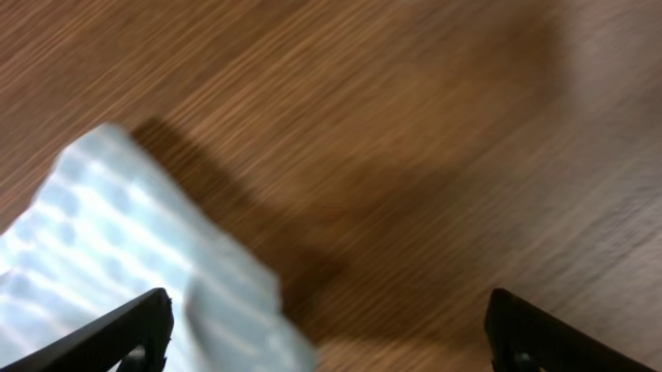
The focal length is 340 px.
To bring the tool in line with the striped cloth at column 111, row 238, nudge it left.
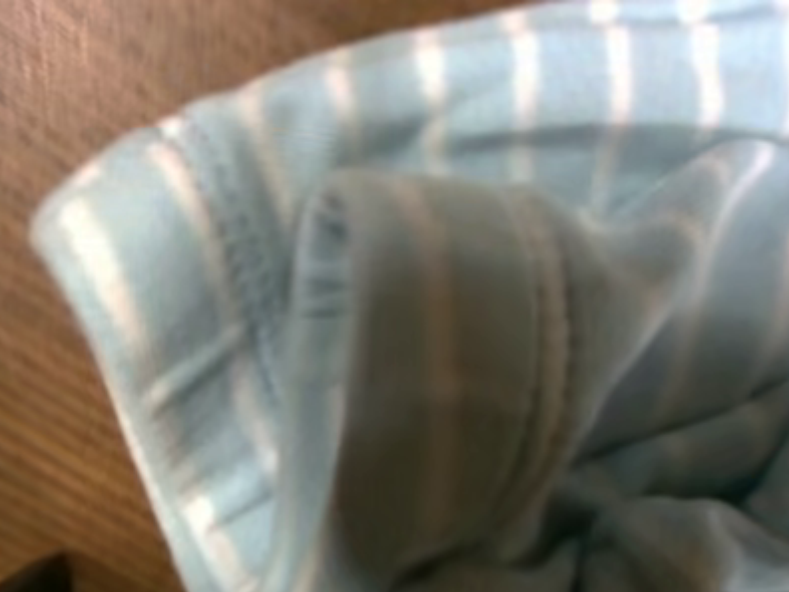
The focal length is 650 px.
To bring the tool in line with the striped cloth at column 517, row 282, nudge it right.
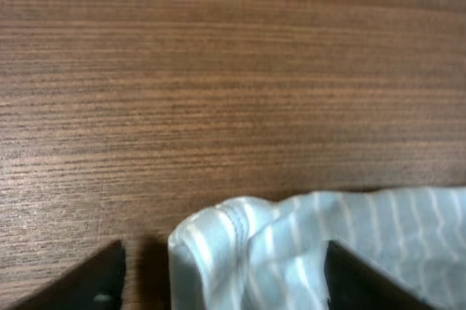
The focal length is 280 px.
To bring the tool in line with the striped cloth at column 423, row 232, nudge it right.
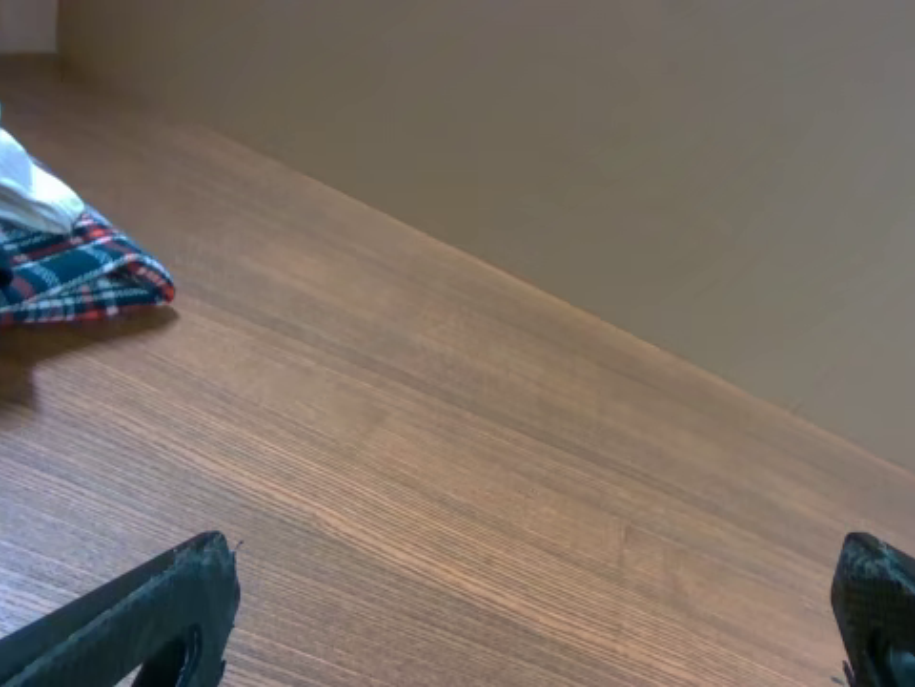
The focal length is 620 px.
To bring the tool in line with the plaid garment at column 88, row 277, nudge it left.
